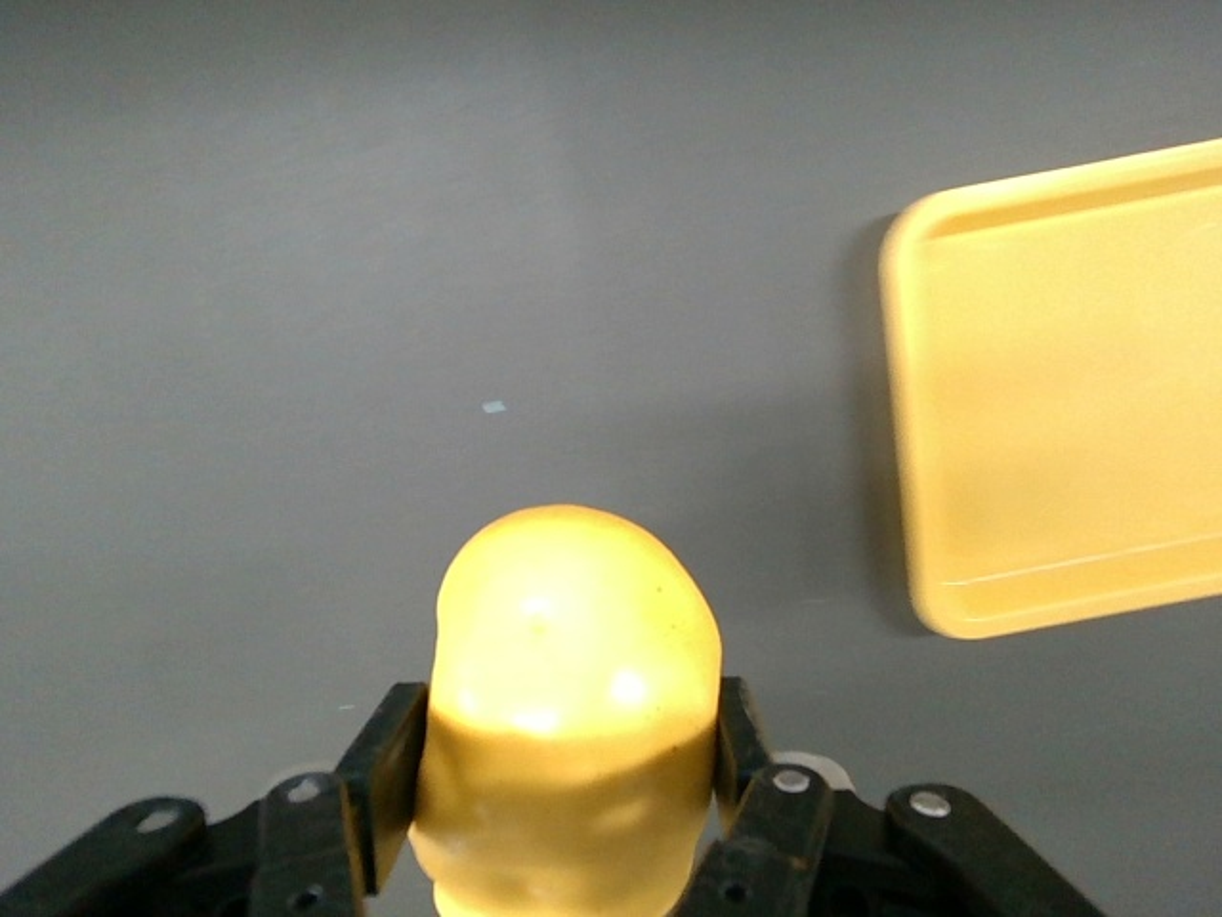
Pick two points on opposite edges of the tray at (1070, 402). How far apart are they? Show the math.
Physical span ~ 26.1 cm
Opposite edges: (1046, 172), (1086, 618)
Span in pixels = sqrt((1086 - 1046)**2 + (618 - 172)**2) = 448 px
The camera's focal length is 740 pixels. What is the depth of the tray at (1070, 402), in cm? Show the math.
Distance = focal length * physical span / span in pixels = 740 * 26.1 / 448 = 43.1 cm
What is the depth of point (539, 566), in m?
0.146
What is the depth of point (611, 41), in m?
0.393
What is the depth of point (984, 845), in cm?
9.6
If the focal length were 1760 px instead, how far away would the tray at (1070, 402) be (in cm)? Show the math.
Distance = focal length * physical span / span in pixels = 1760 * 26.1 / 448 = 102.5 cm
